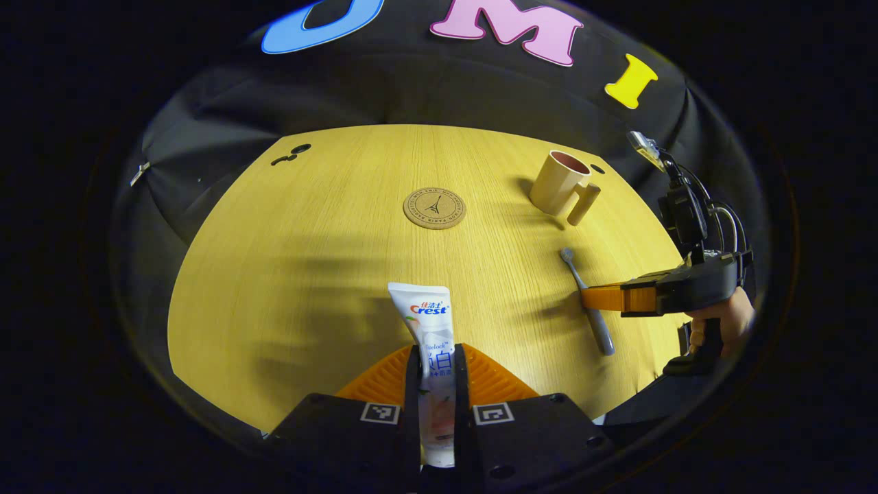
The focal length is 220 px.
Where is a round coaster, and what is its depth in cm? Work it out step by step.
Location: (434, 208)
Edges: (403, 208), (465, 208)
Size in pixels = 465 - 403 = 62 px
True size ≈ 9.3 cm
Depth = focal length × true size / size in pixels = 220 × 9.3 / 62 = 33.0 cm
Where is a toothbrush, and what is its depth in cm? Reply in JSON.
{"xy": [595, 320], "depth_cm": 21.7}
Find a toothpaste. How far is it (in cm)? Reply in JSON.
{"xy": [422, 302], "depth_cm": 13.1}
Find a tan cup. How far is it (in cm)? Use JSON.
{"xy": [565, 173], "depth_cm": 26.6}
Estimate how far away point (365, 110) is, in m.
0.443
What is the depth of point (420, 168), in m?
0.383
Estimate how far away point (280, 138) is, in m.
0.449
